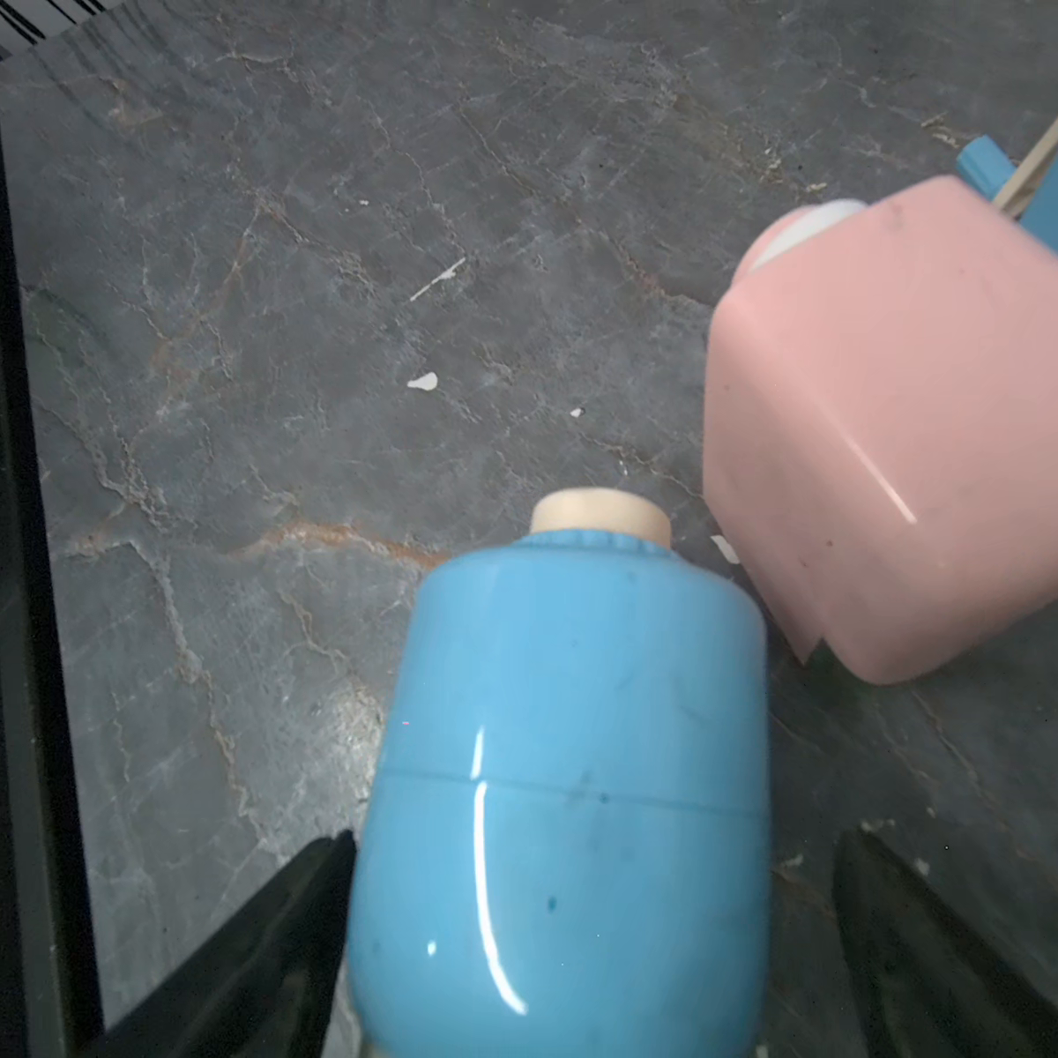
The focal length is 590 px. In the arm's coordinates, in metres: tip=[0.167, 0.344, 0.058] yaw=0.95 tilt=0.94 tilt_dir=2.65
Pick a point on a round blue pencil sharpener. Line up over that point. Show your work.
Round blue pencil sharpener: pixel (563, 732)
Spot straight below the gripper: (600, 864)
Offset right in the image ≈ 0.002 m
Offset up in the image ≈ 0.013 m
Image right, in the arm's axes = (cos(yaw), sin(yaw)) = (cos(0.95), sin(0.95)) = (0.582, 0.813)
Image up, in the arm's axes = (-sin(yaw), cos(yaw)) = (-0.813, 0.582)
Move = offset right · image right + offset up · image up = 0.002 · (0.582, 0.813) + 0.013 · (-0.813, 0.582) = (-0.009, 0.009) m
New position = tip + move = (0.167, 0.344) + (-0.009, 0.009) = (0.158, 0.353) m
Distance to move = √((-0.009)² + 0.009²) = 0.013 m
Lined up to begin with (within 0.02 m)? 0.013 < 0.02, so yes
